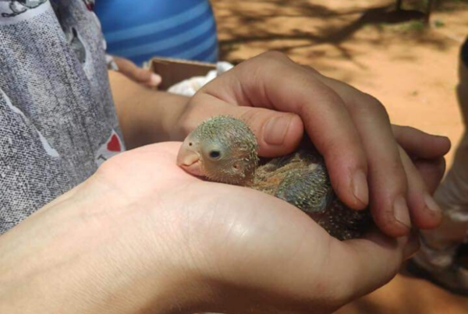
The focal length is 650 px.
The baby parrot chick has a depth from the camera of 35.5 cm.
Straight-line distance, the baby parrot chick at (269, 176) to the point at (267, 93): 4.5 cm.
The point at (297, 191) appears at a camera distance of 33.7 cm.
From the look of it, the point at (313, 94) is 33.0 cm from the camera.
